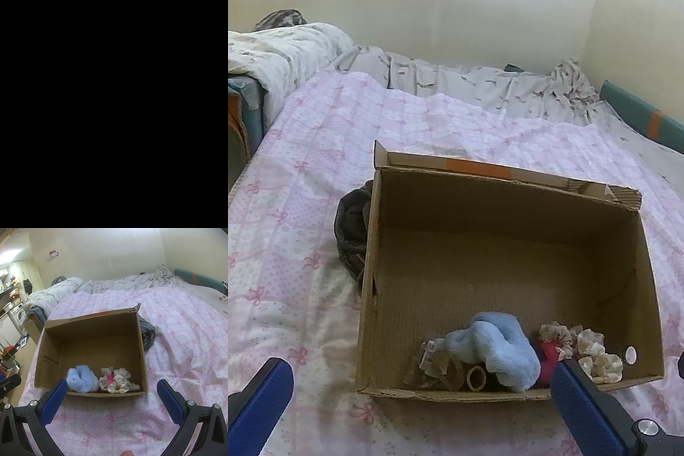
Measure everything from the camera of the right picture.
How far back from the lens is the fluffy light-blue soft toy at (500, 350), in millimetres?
227mm
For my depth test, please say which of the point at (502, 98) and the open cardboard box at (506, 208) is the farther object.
the point at (502, 98)
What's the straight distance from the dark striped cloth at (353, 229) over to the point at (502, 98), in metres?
0.979m
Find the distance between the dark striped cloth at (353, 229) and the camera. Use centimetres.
35.5cm
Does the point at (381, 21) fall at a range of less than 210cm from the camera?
yes
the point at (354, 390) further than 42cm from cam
no
